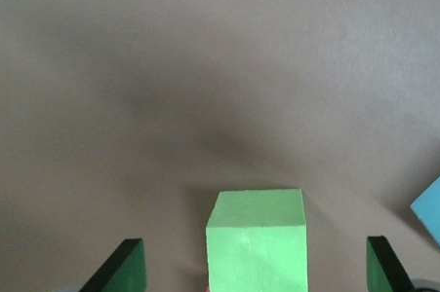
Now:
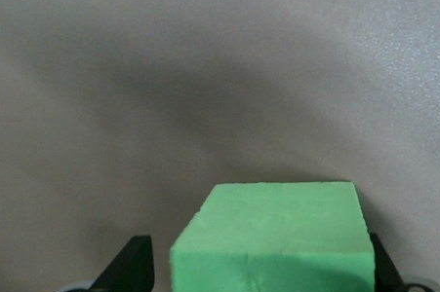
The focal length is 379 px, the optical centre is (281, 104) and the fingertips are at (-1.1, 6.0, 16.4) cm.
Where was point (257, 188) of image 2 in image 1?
[245, 193]
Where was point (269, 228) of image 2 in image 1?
[254, 215]
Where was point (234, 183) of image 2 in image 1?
[231, 191]
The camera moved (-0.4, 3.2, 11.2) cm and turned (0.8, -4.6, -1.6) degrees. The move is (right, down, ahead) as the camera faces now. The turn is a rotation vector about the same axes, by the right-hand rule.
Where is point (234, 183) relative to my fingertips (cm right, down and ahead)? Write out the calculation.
In image 1: (231, 191)
Lens distortion: too large to triangulate
Depth by eye ≈ 15.9 cm
Right of the camera = (x − centre x) × depth ÷ focal length = (234 − 281) × 15.9 ÷ 379 = -2.0 cm
Down from the camera = (y − centre y) × depth ÷ focal length = (183 − 104) × 15.9 ÷ 379 = 3.3 cm
Offset = (right, down, depth) − fingertips = (-2.0, 3.3, 15.9) − (-1.1, 6.0, 16.4) = (-0.9, -2.7, -0.5) cm
Between the fingers? no
